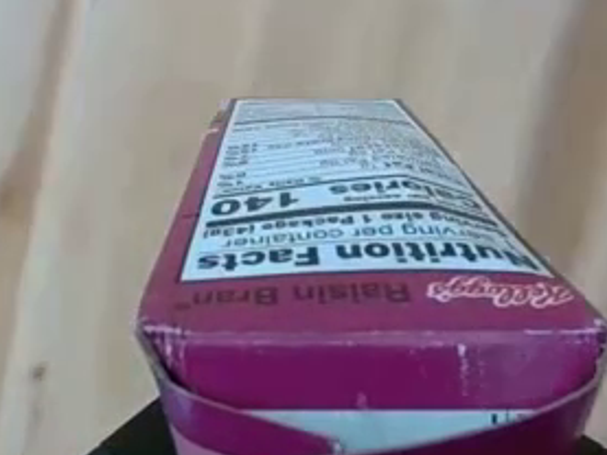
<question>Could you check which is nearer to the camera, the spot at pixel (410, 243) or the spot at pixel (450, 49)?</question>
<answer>spot at pixel (410, 243)</answer>
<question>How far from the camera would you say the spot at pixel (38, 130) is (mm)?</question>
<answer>344</answer>
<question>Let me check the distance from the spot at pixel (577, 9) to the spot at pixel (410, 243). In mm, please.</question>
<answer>307</answer>
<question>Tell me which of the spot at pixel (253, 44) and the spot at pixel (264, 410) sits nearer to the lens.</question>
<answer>spot at pixel (264, 410)</answer>
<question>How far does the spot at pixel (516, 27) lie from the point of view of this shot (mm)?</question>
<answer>335</answer>
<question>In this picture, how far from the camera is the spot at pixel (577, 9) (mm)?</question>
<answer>334</answer>
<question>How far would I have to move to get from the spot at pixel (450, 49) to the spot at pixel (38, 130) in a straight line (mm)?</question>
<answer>200</answer>
